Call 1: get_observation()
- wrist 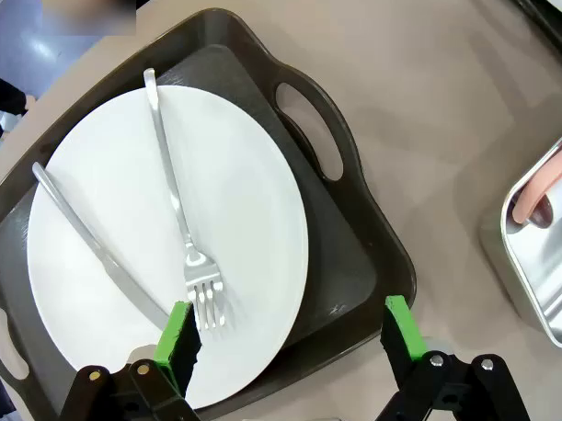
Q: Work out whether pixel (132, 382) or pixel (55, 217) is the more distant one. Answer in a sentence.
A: Comparing pixel (132, 382) with pixel (55, 217), the object at greater depth is pixel (55, 217).
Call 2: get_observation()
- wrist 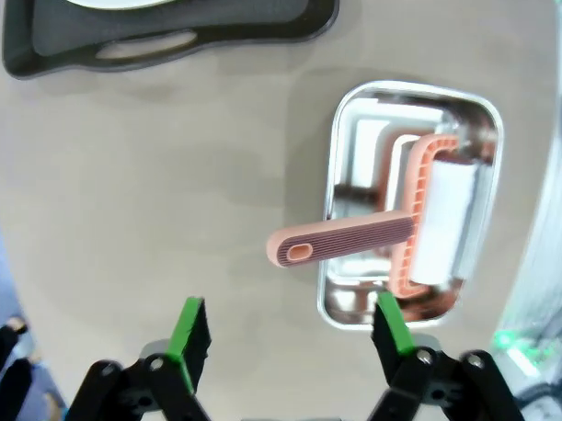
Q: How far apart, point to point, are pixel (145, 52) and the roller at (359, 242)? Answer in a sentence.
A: distance from pixel (145, 52) to the roller at (359, 242) is roughly 0.217 m
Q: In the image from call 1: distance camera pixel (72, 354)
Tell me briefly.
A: Pixel (72, 354) sits 0.230 m from the camera.
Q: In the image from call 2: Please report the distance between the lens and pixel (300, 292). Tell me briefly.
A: The depth of pixel (300, 292) is 0.305 m.
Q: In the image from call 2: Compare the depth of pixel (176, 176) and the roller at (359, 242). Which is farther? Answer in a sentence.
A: Given pixel (176, 176) and the roller at (359, 242), the farther one from the lens is pixel (176, 176).
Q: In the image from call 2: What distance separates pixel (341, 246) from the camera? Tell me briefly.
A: The z-distance from the camera to pixel (341, 246) is 0.209 m.
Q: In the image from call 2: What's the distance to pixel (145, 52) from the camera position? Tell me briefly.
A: The depth at pixel (145, 52) is 0.231 m.
